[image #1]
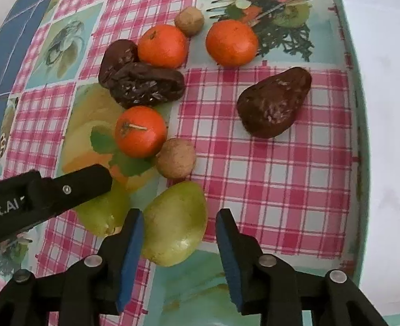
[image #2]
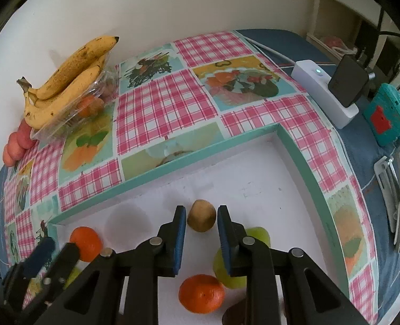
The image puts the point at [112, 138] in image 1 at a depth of 190 millimeters.
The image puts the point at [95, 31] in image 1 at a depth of 230 millimeters.
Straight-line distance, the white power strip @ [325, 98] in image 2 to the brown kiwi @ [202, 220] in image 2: 219 millimeters.
